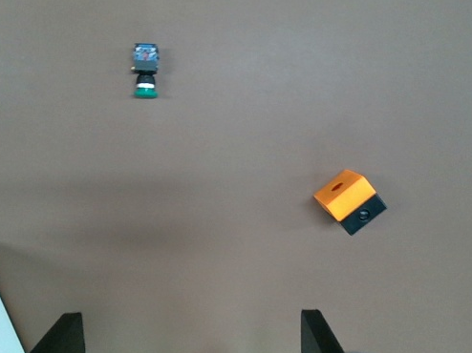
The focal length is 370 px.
Operator: How much do the fingers need to go left or right to get in line with the orange block?
Robot: Approximately 0.213 m right.
Operator: fingertips to the orange block, forward component along the approach axis only?
Robot: Still 0.389 m.
